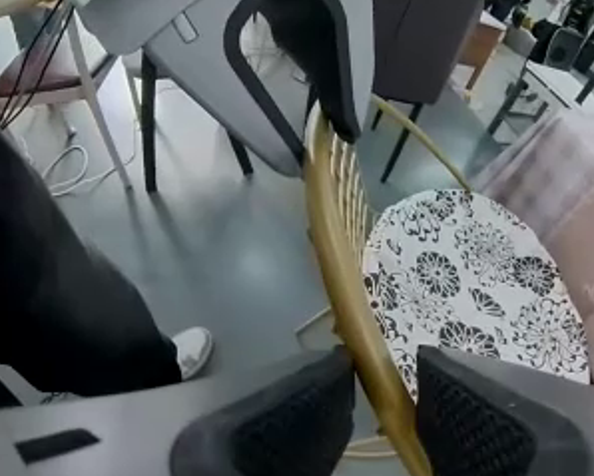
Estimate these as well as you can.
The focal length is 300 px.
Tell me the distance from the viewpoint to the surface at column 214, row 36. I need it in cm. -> 10.3
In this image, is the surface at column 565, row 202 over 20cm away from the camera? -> yes
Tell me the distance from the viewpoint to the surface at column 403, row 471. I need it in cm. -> 63.0
